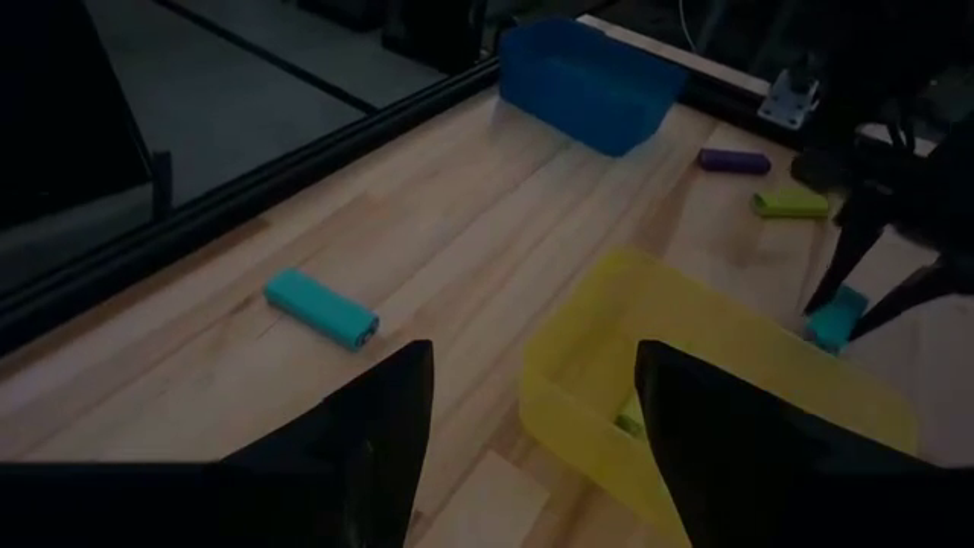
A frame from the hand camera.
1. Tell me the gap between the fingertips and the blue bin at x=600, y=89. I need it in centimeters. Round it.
44
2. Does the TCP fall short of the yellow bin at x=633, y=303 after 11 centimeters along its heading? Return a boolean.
True
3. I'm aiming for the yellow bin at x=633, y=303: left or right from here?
right
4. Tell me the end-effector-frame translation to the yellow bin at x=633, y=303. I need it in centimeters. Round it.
9 right; 7 down; 21 forward
